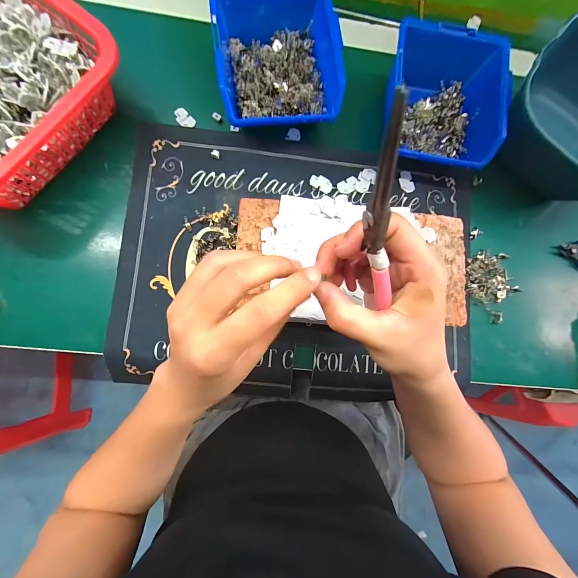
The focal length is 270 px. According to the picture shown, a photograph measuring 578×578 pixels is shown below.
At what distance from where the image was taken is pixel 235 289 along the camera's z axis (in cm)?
14.3

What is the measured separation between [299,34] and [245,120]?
129 millimetres

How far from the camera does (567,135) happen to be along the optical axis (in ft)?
1.16

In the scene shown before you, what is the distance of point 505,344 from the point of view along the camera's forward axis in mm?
322

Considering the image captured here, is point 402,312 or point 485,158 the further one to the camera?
point 485,158

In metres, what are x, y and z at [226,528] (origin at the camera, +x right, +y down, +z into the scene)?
(-0.046, 0.176, 0.200)

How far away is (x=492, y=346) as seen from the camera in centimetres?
31.9

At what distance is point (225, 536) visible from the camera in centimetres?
19.4

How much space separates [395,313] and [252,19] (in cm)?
37.1

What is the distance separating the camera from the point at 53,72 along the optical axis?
9.89 inches

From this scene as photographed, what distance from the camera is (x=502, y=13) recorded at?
0.43m

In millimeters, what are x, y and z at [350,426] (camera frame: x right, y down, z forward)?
(80, 179, 356)

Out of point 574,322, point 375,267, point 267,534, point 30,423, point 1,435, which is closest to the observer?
point 375,267

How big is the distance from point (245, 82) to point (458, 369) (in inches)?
15.68

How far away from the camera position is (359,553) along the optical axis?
18.6cm

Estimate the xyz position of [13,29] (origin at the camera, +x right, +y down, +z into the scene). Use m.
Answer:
(-0.249, -0.234, 0.246)

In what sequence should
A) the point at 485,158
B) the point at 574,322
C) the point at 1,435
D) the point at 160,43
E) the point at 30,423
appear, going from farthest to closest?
the point at 30,423
the point at 1,435
the point at 160,43
the point at 574,322
the point at 485,158

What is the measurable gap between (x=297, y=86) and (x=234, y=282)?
0.901 ft

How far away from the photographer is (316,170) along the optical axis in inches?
12.33

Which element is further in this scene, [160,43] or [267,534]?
[160,43]

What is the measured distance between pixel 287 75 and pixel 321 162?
0.338 ft

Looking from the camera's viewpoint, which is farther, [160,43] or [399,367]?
[160,43]

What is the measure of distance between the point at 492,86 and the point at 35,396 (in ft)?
4.87
